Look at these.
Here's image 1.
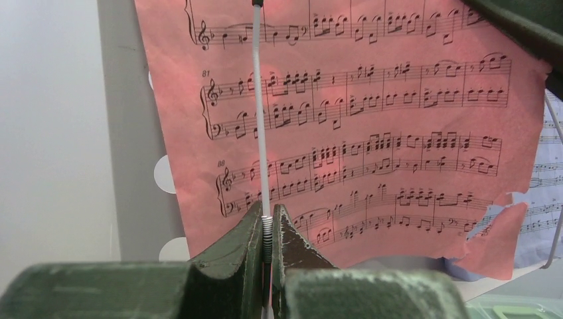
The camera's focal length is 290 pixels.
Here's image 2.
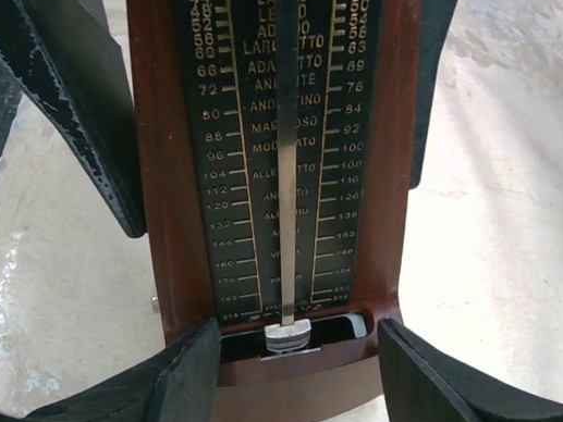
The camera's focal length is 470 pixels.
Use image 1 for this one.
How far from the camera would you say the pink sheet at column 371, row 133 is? 18.5 cm
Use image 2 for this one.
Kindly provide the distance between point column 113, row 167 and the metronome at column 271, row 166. 4.0 cm
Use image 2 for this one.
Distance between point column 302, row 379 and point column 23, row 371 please 12.5 cm
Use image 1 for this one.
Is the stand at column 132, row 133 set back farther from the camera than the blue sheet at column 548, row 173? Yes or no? no
